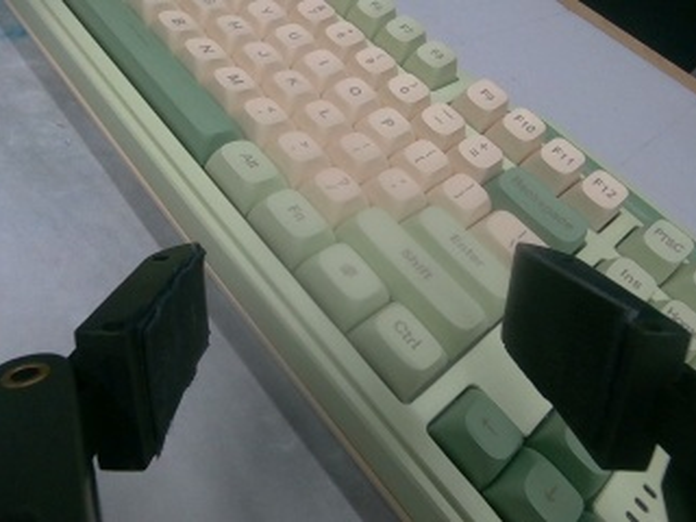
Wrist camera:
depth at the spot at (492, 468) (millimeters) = 112
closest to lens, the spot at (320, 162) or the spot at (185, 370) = spot at (185, 370)
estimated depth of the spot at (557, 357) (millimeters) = 85
